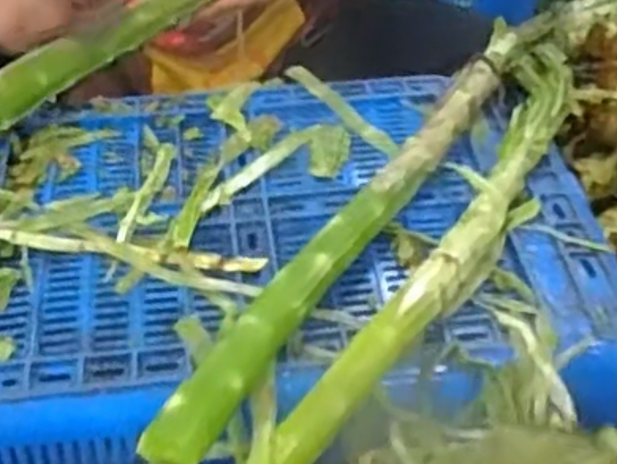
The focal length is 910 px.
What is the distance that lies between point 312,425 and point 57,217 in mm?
309

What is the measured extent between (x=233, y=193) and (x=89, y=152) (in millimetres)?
153

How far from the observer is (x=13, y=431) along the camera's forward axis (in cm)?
62.2

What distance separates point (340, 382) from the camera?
1.987 ft

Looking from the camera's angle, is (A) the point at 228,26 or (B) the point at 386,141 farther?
(A) the point at 228,26

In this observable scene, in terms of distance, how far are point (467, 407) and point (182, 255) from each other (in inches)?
10.04

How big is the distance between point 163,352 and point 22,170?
0.26 m

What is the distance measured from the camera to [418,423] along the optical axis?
0.63 metres

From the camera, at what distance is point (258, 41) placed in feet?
3.57

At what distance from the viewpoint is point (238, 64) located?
1.10 metres

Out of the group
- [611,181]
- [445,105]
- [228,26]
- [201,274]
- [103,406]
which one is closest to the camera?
[103,406]

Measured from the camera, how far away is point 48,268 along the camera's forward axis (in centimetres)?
72.7

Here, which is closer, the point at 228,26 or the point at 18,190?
the point at 18,190

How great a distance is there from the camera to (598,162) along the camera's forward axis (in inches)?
38.69

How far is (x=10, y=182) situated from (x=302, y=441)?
0.38 metres

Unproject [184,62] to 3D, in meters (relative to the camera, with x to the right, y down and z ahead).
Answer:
(-0.155, -0.211, 1.148)

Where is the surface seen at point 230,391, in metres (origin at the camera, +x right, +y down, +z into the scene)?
(-0.051, 0.104, 0.588)

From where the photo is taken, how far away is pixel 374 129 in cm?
85.9

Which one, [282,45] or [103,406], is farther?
[282,45]

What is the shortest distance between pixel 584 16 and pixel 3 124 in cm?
99.3

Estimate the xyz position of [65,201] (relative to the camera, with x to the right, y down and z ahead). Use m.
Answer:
(-0.209, -0.026, 0.788)

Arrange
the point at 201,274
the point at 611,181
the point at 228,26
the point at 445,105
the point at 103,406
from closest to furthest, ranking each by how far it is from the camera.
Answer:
the point at 103,406
the point at 201,274
the point at 445,105
the point at 611,181
the point at 228,26

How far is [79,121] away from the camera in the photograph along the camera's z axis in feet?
2.84
